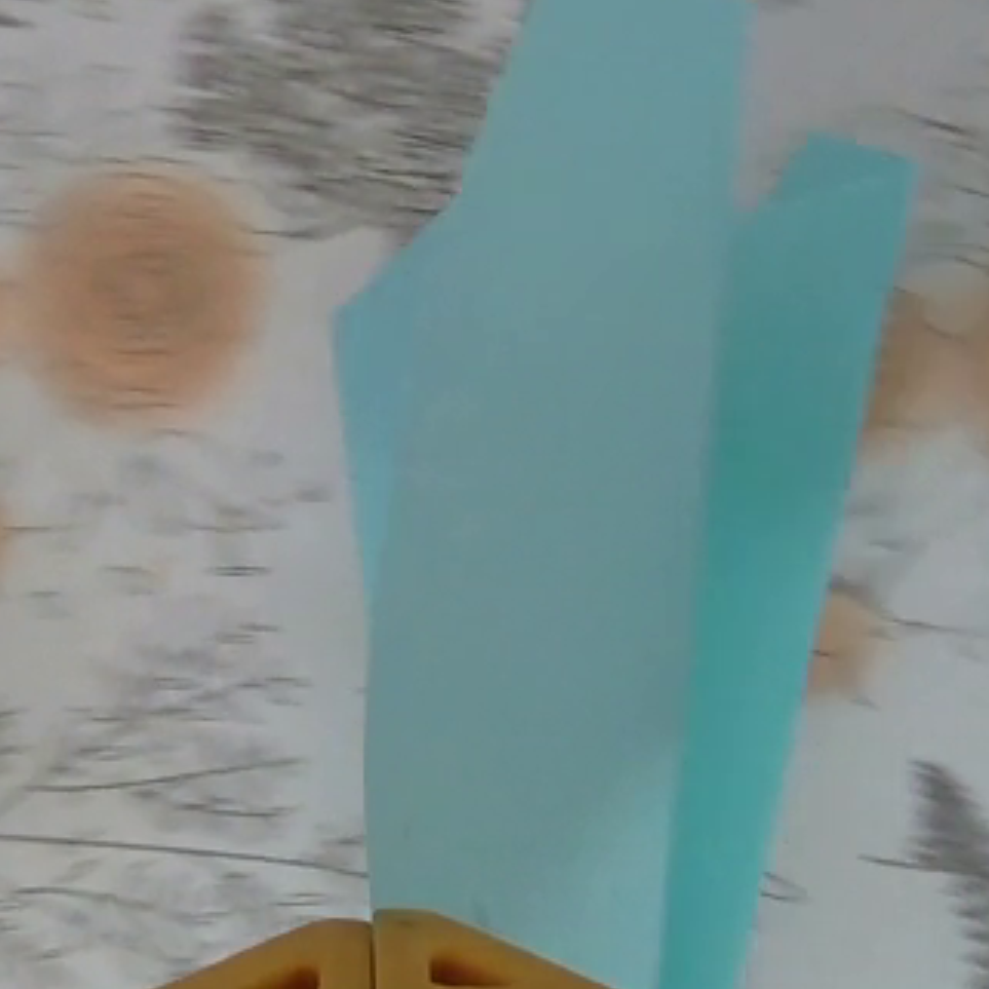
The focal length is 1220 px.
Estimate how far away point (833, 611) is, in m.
0.176
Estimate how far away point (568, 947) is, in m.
0.185
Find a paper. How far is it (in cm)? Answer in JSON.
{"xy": [525, 362], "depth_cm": 18.3}
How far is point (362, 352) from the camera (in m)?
0.190
